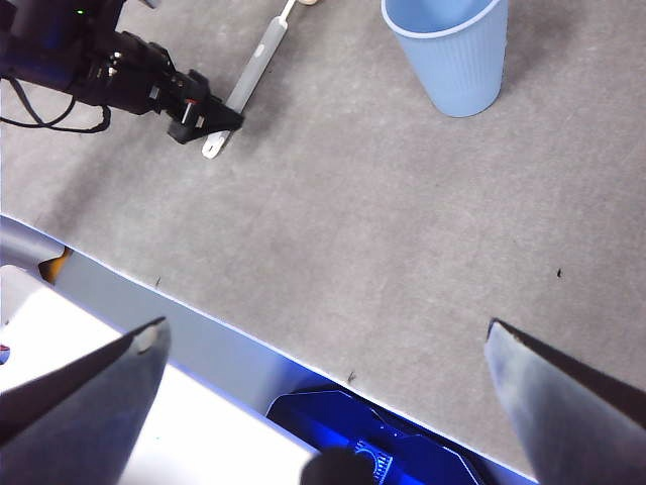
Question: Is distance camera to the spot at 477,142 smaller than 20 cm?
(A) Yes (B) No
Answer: B

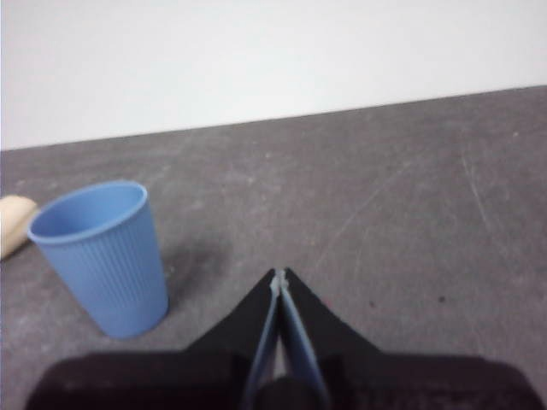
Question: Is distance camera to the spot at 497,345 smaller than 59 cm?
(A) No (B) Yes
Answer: B

